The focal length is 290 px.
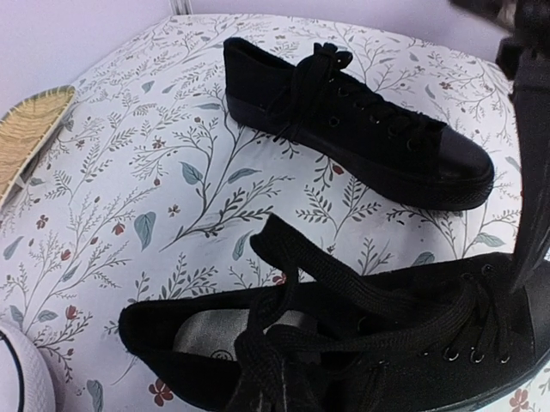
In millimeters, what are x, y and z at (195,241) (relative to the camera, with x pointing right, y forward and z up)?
(-55, 202, -28)

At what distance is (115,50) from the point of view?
1.491ft

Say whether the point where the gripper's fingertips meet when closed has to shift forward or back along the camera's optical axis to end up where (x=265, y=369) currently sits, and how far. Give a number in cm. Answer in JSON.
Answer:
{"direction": "back", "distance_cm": 2.3}

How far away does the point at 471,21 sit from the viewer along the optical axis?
0.338m

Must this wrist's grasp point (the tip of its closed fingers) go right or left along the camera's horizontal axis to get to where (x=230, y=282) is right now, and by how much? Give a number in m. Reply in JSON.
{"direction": "left", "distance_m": 0.027}

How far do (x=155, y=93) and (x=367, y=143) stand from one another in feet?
0.871

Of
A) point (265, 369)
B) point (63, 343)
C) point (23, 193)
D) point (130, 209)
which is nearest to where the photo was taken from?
point (265, 369)

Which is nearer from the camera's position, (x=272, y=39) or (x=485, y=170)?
(x=485, y=170)

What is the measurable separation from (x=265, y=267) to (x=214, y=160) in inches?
4.27

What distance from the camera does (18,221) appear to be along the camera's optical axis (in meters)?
0.227

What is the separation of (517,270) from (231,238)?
0.171 m

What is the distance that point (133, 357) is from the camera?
0.504 ft

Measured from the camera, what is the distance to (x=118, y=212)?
22.2 centimetres

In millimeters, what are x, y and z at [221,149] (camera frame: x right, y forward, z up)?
(-46, 255, 46)

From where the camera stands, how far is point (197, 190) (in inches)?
9.04

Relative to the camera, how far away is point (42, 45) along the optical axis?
0.324 meters

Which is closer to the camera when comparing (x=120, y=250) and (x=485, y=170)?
(x=485, y=170)

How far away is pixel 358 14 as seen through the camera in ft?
1.409

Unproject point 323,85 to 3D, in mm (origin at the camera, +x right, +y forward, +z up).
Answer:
(37, 197, 84)

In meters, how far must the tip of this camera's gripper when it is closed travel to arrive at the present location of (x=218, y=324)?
0.067

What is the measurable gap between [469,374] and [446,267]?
59mm

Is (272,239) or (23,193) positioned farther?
(23,193)

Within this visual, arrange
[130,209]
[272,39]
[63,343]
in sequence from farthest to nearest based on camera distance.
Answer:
1. [272,39]
2. [130,209]
3. [63,343]

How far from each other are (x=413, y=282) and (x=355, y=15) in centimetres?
48.7

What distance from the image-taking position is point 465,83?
1.012ft

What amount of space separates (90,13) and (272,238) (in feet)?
1.814

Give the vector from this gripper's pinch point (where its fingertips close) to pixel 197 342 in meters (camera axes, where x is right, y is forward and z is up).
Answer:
(-0.042, 0.052, -0.026)
